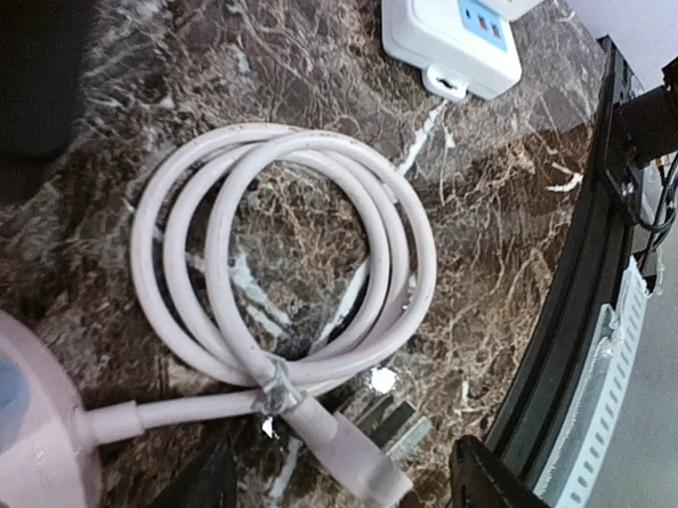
Compute the depth of the desk located at [485, 204] in camera coordinates.
Around 0.191 m

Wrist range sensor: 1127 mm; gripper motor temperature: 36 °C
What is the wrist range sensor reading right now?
The wrist range sensor reads 1127 mm.

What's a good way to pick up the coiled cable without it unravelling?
Grip it gently where the loops are tied together, so the coil stays bundled.

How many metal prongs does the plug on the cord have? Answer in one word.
Two.

Compute the norm of the vector from the desk located at [485, 204] to the spot at [430, 432].
Around 0.114 m

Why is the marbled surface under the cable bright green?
It isn't green; it's brown with pale veins.

